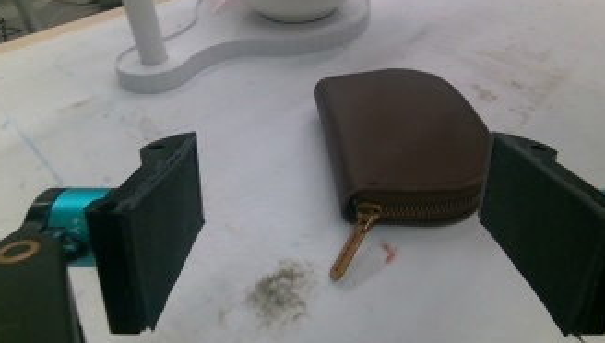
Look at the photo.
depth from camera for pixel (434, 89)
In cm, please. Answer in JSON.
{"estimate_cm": 24.6}

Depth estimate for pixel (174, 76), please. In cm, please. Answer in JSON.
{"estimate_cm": 30.0}

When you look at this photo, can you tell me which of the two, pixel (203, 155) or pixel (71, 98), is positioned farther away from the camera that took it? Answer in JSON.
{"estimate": "pixel (71, 98)"}

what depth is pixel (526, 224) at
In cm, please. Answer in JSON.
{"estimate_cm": 8.9}

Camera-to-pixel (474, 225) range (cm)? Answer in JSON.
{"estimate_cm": 20.5}

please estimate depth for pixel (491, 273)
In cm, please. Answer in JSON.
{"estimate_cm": 18.4}

